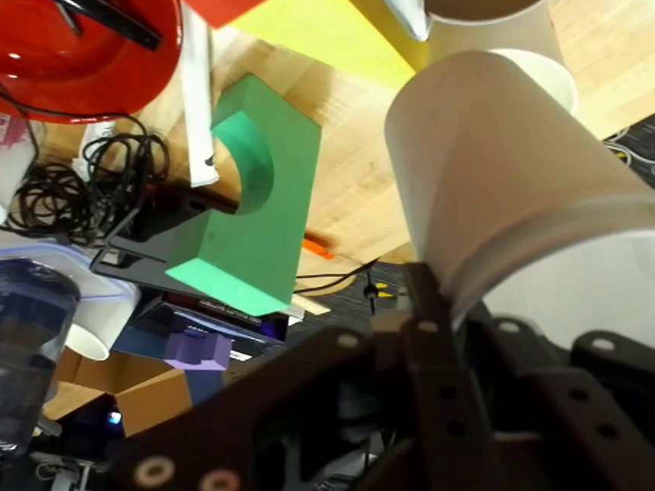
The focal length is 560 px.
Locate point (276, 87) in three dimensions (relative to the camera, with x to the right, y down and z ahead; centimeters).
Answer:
(-3.7, -11.3, 40.1)

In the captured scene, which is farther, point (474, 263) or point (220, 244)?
point (220, 244)

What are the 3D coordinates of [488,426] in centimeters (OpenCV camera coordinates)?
(2.5, 2.9, 8.8)

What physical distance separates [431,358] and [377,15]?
0.813ft

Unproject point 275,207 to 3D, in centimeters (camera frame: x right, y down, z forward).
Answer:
(-3.5, -2.6, 37.3)

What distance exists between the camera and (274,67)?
38.4cm

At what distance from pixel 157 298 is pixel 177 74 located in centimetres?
33.4

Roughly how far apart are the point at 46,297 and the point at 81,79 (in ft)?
0.889

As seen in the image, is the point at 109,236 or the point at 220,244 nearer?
the point at 220,244

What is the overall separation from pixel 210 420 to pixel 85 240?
458 millimetres

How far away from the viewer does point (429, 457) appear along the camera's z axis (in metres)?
0.079

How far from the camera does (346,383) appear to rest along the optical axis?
0.366ft

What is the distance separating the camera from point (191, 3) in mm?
170

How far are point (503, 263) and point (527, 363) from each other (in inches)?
1.04

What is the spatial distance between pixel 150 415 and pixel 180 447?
3.290ft

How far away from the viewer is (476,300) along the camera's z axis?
13.4 centimetres

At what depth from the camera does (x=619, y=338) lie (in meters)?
0.119

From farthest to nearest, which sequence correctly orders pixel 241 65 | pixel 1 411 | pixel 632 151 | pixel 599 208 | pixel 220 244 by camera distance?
1. pixel 632 151
2. pixel 1 411
3. pixel 241 65
4. pixel 220 244
5. pixel 599 208

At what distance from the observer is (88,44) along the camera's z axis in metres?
0.381

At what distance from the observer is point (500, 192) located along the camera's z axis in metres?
0.141

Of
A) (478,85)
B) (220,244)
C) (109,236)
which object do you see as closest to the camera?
(478,85)

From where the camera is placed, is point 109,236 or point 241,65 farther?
point 109,236

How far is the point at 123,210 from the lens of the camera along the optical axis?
51.2cm
